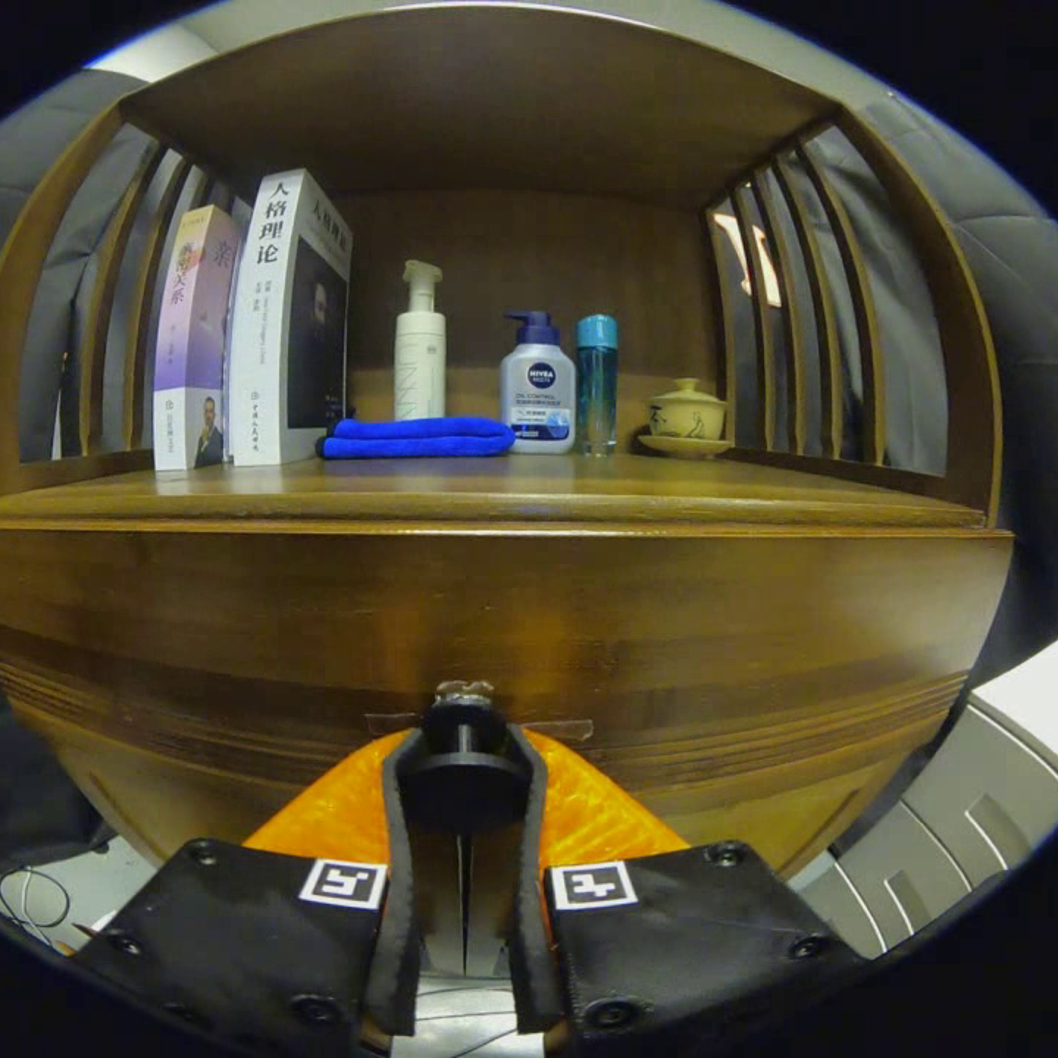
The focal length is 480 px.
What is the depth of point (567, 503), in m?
0.152
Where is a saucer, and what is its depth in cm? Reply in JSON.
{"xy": [684, 445], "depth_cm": 38.5}
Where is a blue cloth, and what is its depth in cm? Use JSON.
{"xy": [456, 435], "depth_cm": 33.0}
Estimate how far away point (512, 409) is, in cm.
36.9
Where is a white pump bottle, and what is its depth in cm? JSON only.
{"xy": [416, 325], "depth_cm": 35.4}
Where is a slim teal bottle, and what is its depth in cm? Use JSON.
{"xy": [592, 328], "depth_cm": 35.8}
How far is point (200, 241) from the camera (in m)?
0.229
